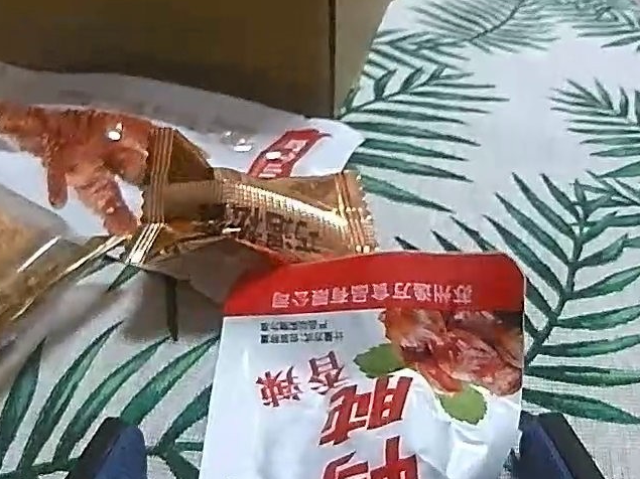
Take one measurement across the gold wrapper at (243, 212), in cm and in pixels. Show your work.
Actual span: about 5.5 cm
Edge pixels: (145, 194), (375, 238)
Span in the image = sqrt((375 - 145)^2 + (238 - 194)^2) = 234 px
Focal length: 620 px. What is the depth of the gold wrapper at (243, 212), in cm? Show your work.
Depth = focal length * actual span / span in the image = 620 * 5.5 / 234 = 14.6 cm
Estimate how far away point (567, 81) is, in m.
0.25
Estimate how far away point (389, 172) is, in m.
0.20
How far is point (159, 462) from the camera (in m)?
0.12
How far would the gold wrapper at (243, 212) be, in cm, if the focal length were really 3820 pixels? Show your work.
Depth = focal length * actual span / span in the image = 3820 * 5.5 / 234 = 89.8 cm
